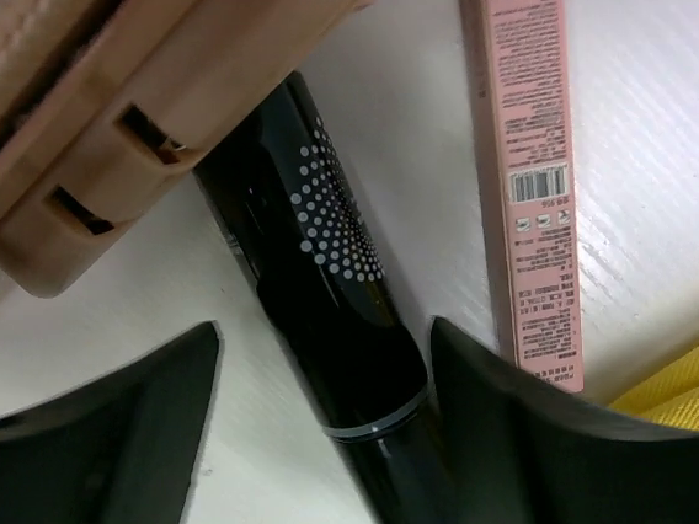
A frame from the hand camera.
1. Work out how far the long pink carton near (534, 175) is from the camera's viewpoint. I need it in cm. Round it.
14 cm, roughly.
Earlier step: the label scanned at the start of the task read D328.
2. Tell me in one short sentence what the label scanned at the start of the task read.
The label scanned at the start read D328.
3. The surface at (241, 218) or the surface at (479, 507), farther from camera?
That would be the surface at (241, 218).
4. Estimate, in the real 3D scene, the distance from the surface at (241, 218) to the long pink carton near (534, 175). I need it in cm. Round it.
They're about 8 cm apart.
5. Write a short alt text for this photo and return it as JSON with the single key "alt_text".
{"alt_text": "Dark gripper fingers on either side of a shiny black cylinder with a pattern of pale dots, near a slim pink box and a tan plastic object on a white surface."}
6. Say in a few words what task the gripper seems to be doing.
Picking up a black cylindrical object
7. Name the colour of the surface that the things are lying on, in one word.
White
